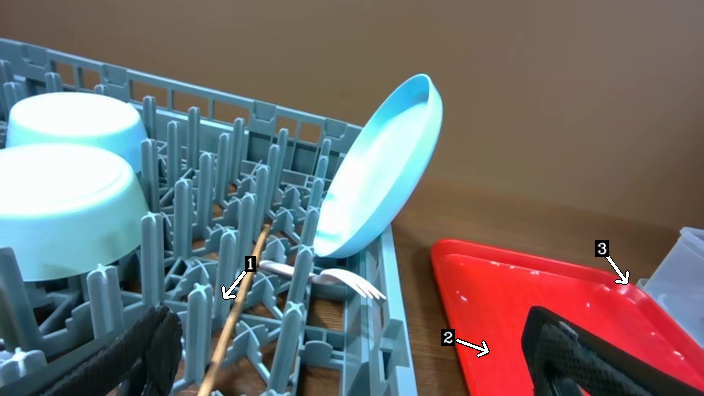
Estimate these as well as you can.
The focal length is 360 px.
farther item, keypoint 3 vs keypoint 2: keypoint 3
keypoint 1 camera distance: 26.1cm
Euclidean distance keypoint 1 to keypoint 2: 24.1cm
